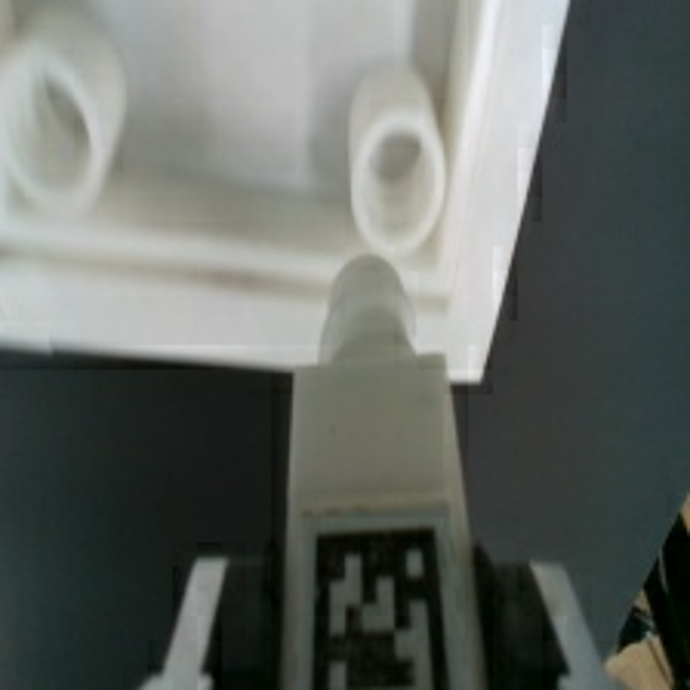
Measure the straight-line distance from the round socket near x=401, y=155 to pixel x=90, y=124. Give it in centimetres. Return JSON. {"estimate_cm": 10.8}
Estimate the distance between the camera and the round socket near x=401, y=155. Give it in centimetres. Return JSON. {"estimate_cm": 18.5}
Out of pixel x=528, y=44 and pixel x=281, y=466, which is closer in? Return JSON. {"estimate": "pixel x=528, y=44"}
Looking at this photo, is pixel x=133, y=374 or pixel x=300, y=349 farther from where the picture was taken? Return JSON. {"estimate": "pixel x=133, y=374"}
Depth check: is pixel x=84, y=374 in front of pixel x=90, y=124 from the camera's point of view? Return JSON. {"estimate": false}
What is the true 3D distance from pixel x=300, y=349 to pixel x=528, y=44, in centimetres? Return JSON. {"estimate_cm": 10.2}
